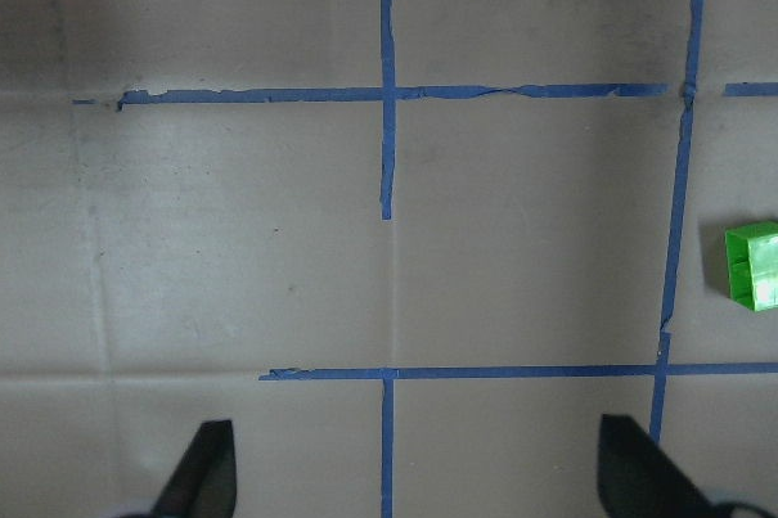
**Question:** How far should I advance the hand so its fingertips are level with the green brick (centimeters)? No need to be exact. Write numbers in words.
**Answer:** thirty-one centimetres

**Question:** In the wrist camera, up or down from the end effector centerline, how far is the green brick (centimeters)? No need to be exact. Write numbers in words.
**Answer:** one centimetre up

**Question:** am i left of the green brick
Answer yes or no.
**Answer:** yes

